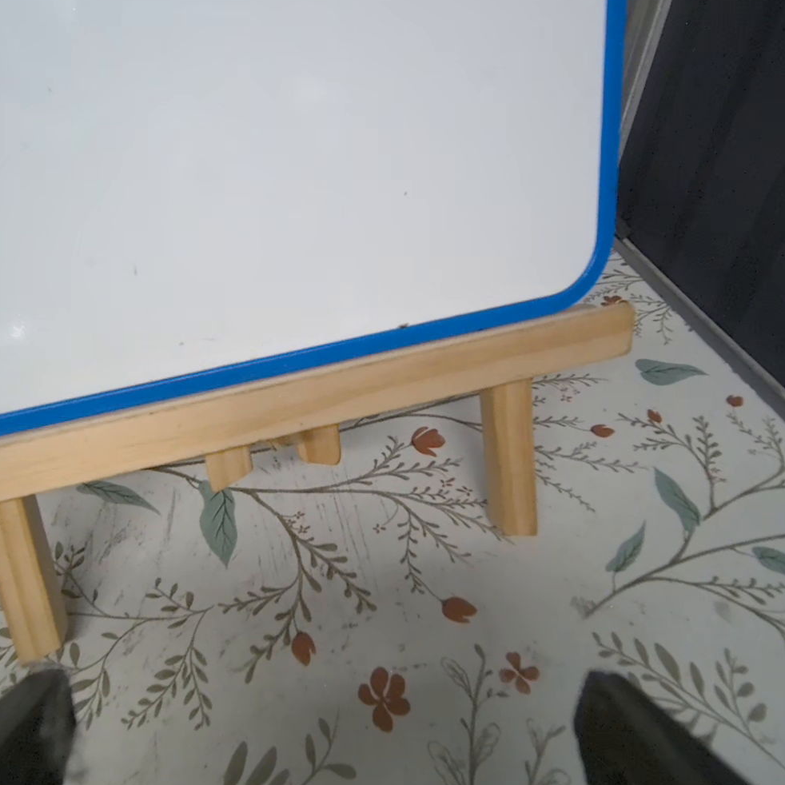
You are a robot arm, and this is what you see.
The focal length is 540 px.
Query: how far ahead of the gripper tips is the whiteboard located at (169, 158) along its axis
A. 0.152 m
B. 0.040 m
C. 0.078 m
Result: C
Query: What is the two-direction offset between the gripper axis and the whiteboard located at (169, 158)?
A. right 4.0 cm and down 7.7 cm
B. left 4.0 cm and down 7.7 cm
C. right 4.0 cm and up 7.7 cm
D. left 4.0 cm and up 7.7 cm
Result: D
